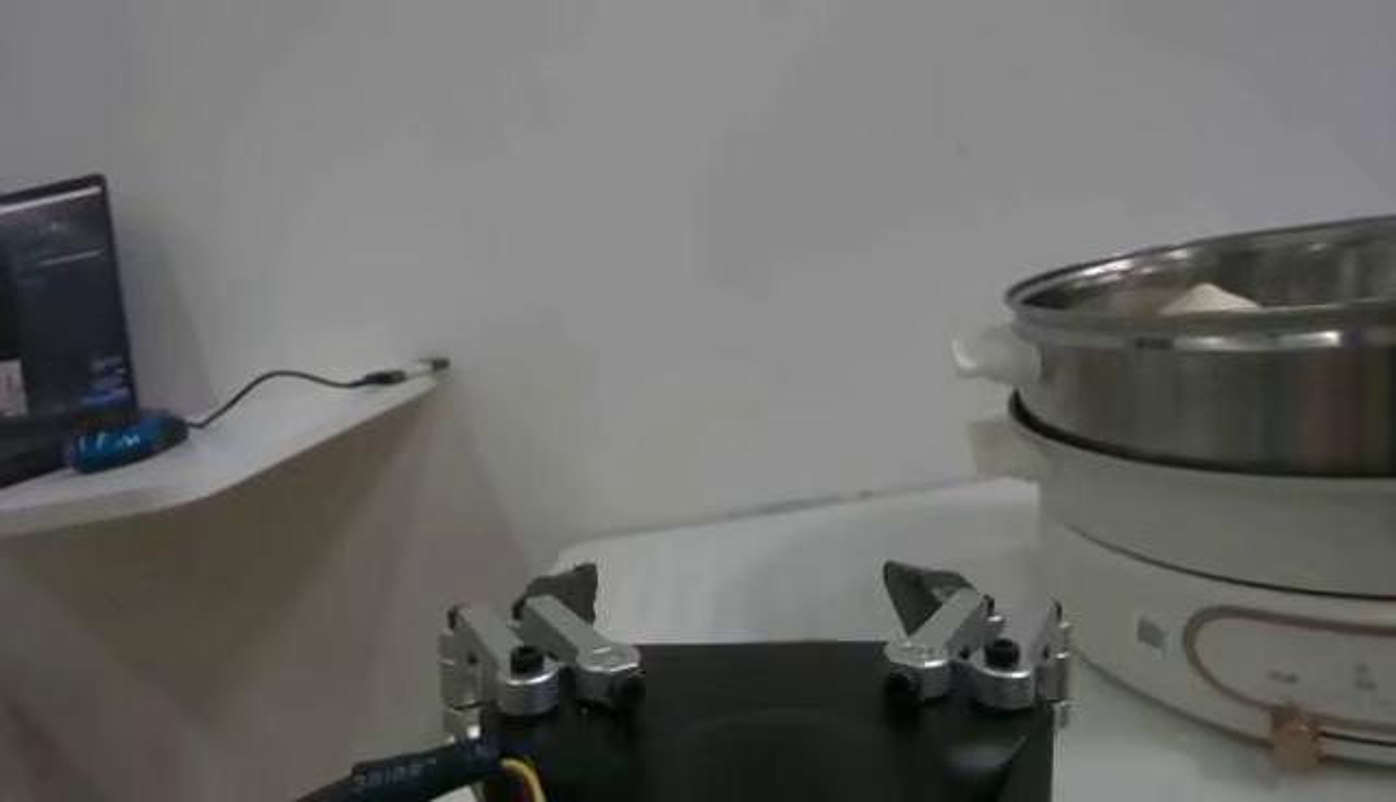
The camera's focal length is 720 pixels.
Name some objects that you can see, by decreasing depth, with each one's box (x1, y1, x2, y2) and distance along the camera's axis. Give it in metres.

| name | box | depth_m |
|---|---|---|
| laptop | [0, 174, 137, 486] | 0.716 |
| blue computer mouse | [65, 410, 190, 473] | 0.527 |
| white food | [1158, 283, 1259, 316] | 0.462 |
| white electric cooker | [971, 416, 1396, 769] | 0.324 |
| metal steamer pot | [953, 216, 1396, 477] | 0.291 |

